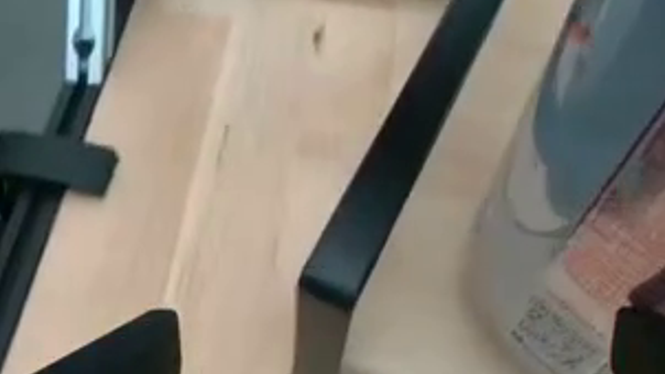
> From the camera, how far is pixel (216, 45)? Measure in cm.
39.6
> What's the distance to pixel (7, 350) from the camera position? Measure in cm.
29.1
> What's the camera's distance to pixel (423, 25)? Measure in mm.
416
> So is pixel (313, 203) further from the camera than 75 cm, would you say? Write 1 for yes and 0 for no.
0
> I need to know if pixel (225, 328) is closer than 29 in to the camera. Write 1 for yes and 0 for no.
1
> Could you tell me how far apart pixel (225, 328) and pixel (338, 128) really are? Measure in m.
0.122
